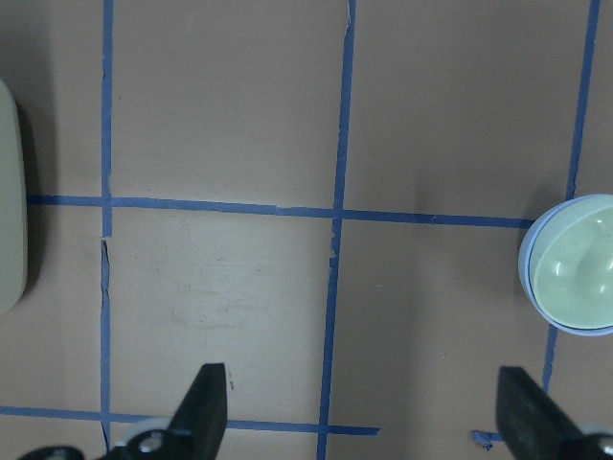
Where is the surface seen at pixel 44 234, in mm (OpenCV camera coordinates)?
(-279, 3, 469)

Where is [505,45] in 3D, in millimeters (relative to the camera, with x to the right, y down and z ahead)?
(196, -186, 442)

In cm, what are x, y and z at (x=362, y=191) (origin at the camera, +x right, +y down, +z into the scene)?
(5.6, -4.2, 46.1)

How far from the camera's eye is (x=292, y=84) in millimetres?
448

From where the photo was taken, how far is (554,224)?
416 mm

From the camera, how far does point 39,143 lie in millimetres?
457

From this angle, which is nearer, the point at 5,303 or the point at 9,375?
the point at 5,303

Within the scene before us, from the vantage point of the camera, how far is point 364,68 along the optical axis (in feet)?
1.46

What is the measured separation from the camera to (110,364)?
48.6 centimetres

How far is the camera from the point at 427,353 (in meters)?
0.48

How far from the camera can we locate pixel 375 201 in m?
0.46

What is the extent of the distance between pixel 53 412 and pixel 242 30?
461mm

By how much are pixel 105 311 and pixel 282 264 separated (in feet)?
0.65

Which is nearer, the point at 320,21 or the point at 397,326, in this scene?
the point at 320,21

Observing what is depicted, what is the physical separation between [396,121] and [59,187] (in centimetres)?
35.5

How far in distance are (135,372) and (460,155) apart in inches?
16.43

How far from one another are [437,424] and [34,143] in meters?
0.52

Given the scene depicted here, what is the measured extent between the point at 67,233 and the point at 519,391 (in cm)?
46.6

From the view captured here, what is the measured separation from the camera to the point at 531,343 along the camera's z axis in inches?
18.95

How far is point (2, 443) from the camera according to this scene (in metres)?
0.50

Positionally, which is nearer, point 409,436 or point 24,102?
point 24,102
